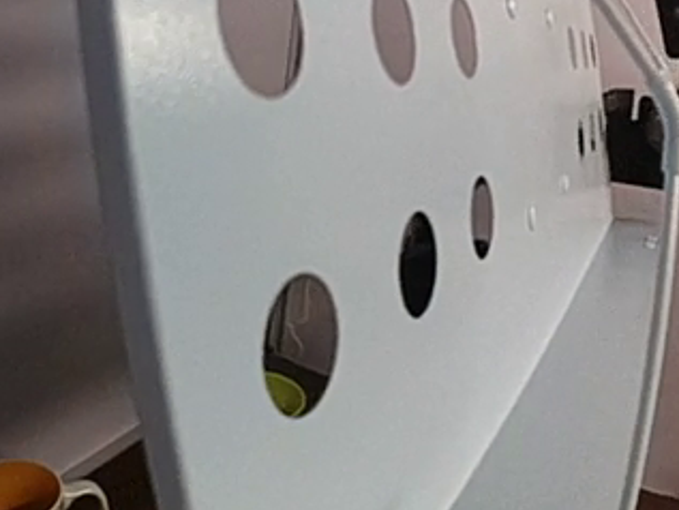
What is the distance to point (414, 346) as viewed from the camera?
0.474ft

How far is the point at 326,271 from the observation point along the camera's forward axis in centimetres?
11.2

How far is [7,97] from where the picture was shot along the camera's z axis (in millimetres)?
573

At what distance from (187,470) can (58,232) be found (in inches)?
25.55

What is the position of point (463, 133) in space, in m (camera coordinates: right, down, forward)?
(0.030, -0.029, 0.172)

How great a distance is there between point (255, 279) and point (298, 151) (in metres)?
0.021

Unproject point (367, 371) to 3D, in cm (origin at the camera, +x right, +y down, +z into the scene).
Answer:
(0.5, 2.0, 12.5)

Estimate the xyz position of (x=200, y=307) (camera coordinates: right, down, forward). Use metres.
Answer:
(-0.017, 0.006, 0.085)

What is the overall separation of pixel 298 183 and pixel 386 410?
0.050 meters

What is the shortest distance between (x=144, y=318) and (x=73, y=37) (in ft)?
2.054

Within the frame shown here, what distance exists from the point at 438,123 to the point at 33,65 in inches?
21.31

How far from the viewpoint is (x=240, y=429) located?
9.3cm

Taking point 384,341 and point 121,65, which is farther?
point 384,341

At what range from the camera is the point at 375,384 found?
0.128 meters

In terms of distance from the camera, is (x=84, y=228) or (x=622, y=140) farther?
(x=84, y=228)

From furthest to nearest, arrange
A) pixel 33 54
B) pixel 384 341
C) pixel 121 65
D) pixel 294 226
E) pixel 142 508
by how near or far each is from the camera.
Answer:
pixel 142 508
pixel 33 54
pixel 384 341
pixel 294 226
pixel 121 65

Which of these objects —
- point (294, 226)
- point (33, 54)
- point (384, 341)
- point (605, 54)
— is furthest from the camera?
point (605, 54)

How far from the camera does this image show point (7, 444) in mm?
674

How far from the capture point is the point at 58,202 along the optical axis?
0.666 m

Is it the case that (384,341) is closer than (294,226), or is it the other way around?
(294,226)

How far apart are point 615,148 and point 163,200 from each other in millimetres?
456

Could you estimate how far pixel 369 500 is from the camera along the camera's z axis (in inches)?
5.00

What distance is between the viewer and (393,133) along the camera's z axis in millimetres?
135
